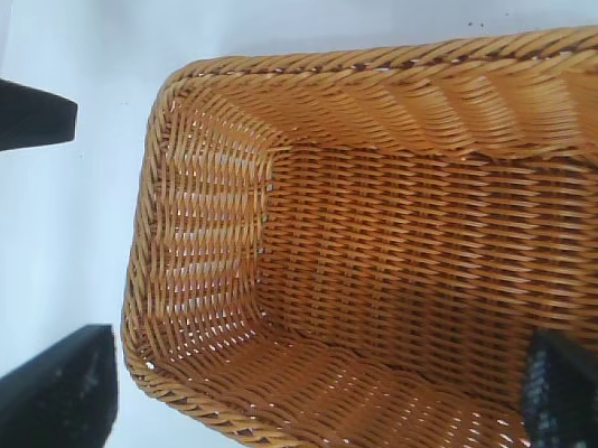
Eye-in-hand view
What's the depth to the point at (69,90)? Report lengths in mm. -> Maybe 552mm.
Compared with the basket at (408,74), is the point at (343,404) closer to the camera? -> No
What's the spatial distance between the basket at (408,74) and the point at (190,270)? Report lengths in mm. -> Looks like 185mm.
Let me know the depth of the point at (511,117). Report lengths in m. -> About 0.247m from the camera.
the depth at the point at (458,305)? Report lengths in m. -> 0.291m or so.
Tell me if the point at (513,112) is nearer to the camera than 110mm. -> No
